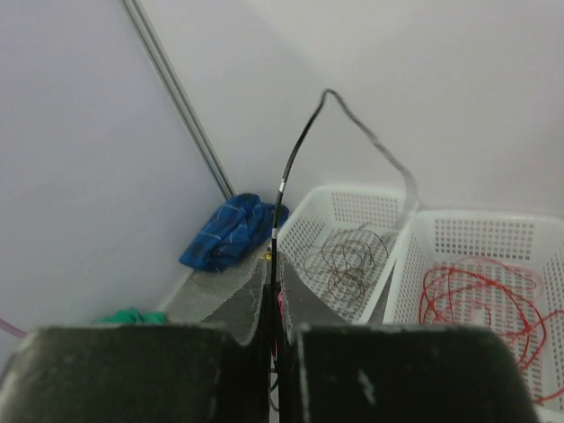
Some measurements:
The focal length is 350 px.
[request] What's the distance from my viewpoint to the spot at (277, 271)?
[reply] 11.8 centimeters, roughly.
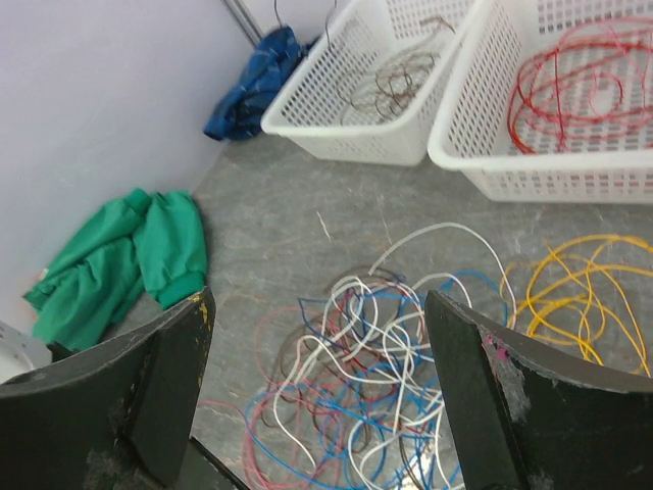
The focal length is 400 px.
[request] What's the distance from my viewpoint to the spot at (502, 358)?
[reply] 8.7 centimeters, roughly.
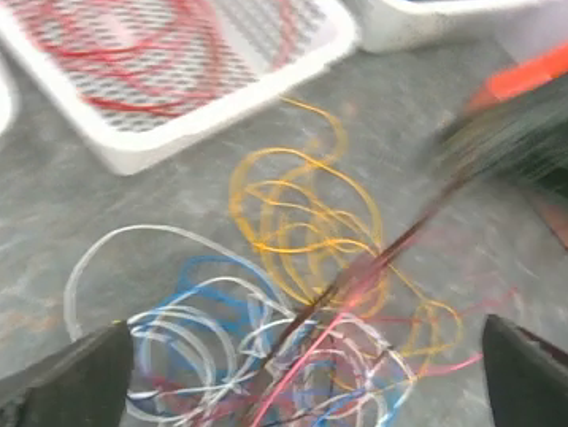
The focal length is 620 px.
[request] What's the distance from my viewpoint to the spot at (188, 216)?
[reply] 53.4 centimeters, roughly.
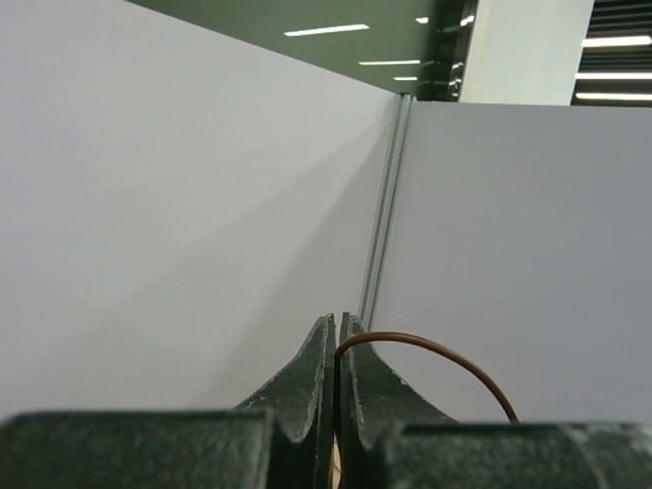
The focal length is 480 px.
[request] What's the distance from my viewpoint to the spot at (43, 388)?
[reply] 66.6 centimeters, roughly.
